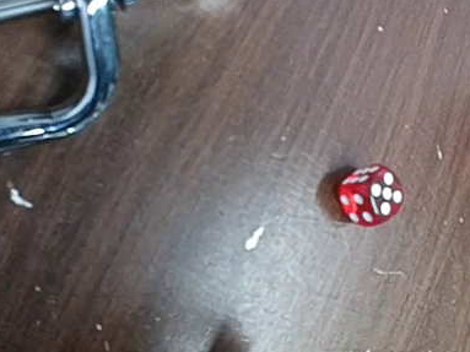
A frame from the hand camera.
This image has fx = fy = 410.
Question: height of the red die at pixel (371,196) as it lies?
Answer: 16 millimeters

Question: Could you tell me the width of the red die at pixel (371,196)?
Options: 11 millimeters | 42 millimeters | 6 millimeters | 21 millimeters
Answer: 21 millimeters

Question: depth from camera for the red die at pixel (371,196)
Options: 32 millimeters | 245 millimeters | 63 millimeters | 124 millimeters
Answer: 124 millimeters

